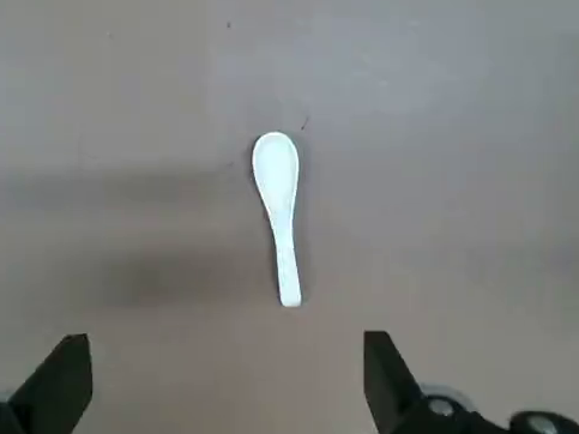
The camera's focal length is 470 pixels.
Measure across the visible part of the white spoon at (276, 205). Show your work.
True span ≈ 12.9 cm
Edge pixels: (275, 132), (278, 285)
Span in the image = √((278 − 275)² + (285 − 132)²) = 153 px
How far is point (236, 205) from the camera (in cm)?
38.1
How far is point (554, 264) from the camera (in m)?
0.383
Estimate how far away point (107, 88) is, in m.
0.371
